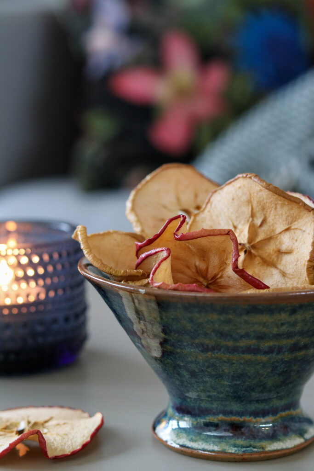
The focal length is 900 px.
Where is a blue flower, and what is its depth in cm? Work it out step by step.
Pixel: (271, 48)
Edges: (255, 13), (285, 83)
Size in the image = sqrt((285 - 255)^2 + (83 - 13)^2) = 76 px
Actual size: about 6.5 cm
Distance from the camera = focal length * actual size / size in the image = 900 * 6.5 / 76 = 77.0 cm
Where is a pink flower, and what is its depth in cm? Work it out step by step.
Pixel: (176, 92)
Edges: (167, 152), (183, 33)
Size in the image = sqrt((183 - 167)^2 + (152 - 33)^2) = 120 px
Actual size: about 10.2 cm
Distance from the camera = focal length * actual size / size in the image = 900 * 10.2 / 120 = 76.5 cm
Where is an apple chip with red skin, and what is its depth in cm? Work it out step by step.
Pixel: (194, 260)
Edges: (137, 247), (268, 286)
Size in the image = sqrt((268 - 137)^2 + (286 - 247)^2) = 137 px
Actual size: about 5.9 cm
Distance from the camera = focal length * actual size / size in the image = 900 * 5.9 / 137 = 38.8 cm
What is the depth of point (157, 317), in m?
0.39
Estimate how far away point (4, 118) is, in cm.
83.8
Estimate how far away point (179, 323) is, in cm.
38.5
